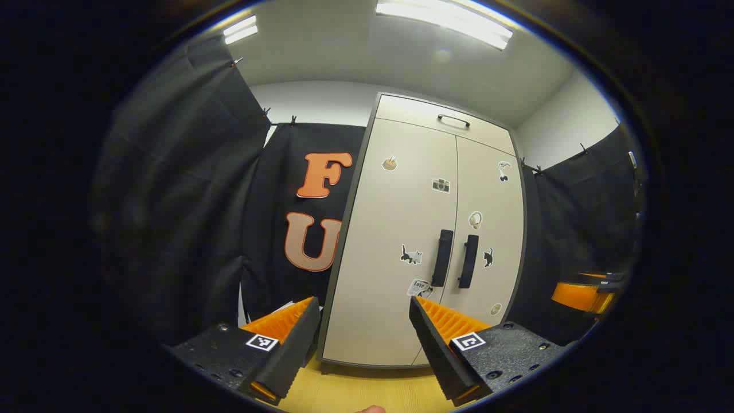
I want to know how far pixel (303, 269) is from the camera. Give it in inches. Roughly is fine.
34 in.
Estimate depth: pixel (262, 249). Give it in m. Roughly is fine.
Depth: 0.87 m.
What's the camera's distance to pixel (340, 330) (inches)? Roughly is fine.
Pixel (340, 330) sits about 14 in away.
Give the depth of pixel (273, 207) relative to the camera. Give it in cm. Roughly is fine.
Approximately 94 cm.
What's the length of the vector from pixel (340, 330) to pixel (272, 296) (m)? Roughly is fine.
I get 0.73 m.
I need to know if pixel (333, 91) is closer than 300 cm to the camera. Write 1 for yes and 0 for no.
1
